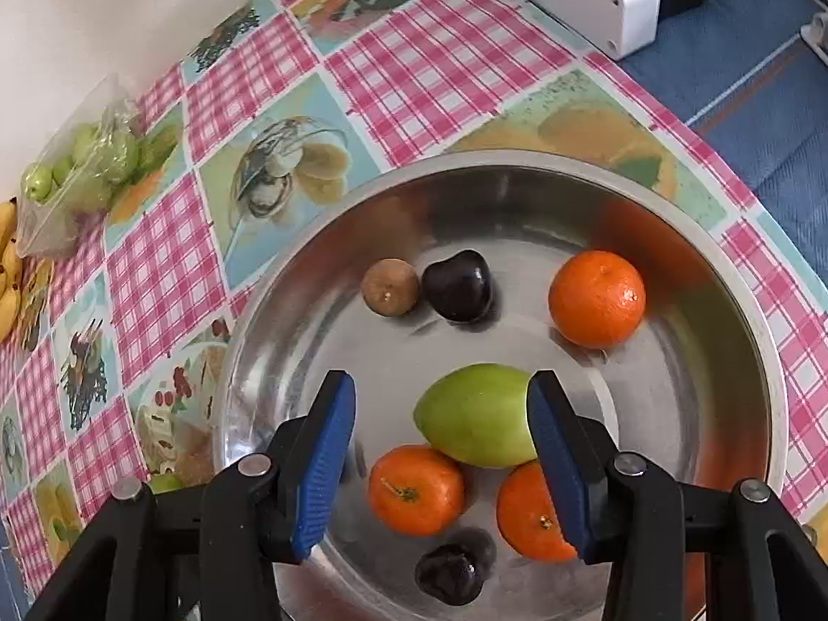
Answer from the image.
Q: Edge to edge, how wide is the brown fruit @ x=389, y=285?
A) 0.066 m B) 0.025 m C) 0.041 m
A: B)
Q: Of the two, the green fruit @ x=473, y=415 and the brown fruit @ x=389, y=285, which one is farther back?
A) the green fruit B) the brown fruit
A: B)
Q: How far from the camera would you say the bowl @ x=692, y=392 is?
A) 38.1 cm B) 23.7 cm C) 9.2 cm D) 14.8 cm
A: D)
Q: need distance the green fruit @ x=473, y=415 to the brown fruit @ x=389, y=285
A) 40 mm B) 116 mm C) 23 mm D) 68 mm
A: D)
